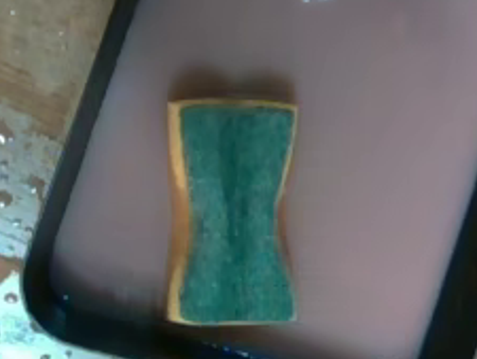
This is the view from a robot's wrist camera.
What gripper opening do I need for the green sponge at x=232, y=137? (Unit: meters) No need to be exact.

0.04 meters

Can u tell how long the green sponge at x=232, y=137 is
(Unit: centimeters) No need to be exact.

9 centimeters

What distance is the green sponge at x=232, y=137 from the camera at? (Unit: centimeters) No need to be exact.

28 centimeters

